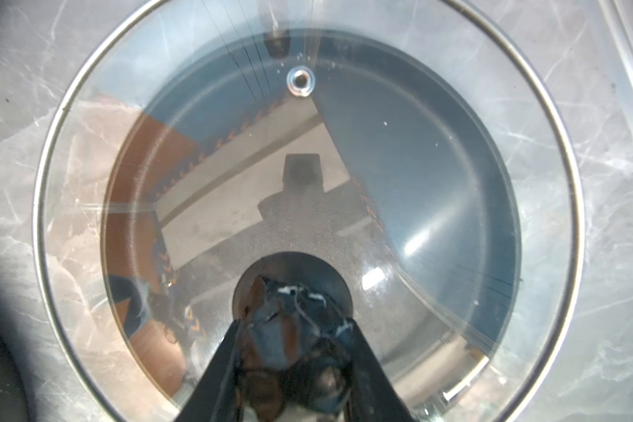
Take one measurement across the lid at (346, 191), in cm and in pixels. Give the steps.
Real span ~ 36.4 cm
Edge pixels: (35, 191), (579, 191)
Span in the image = 579 - 35 = 544 px
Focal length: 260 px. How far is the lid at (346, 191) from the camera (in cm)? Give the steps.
Distance from the camera = focal length * real span / span in the image = 260 * 36.4 / 544 = 17.4 cm
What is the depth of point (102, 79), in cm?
17.2
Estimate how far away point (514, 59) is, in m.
0.154
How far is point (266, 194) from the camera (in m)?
0.167
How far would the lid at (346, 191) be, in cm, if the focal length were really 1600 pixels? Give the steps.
Distance from the camera = focal length * real span / span in the image = 1600 * 36.4 / 544 = 107.1 cm
